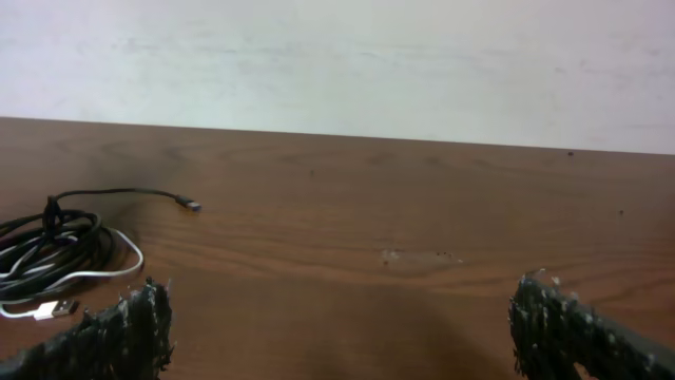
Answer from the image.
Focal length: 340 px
The depth at the surface at (x=184, y=344) is 26.2 centimeters.
The depth at the surface at (x=309, y=310) is 29.2 centimeters.
The depth at the surface at (x=95, y=296) is 30.0 centimeters.
The depth at the surface at (x=198, y=325) is 27.7 centimeters.
The depth at the surface at (x=399, y=148) is 57.3 centimeters.
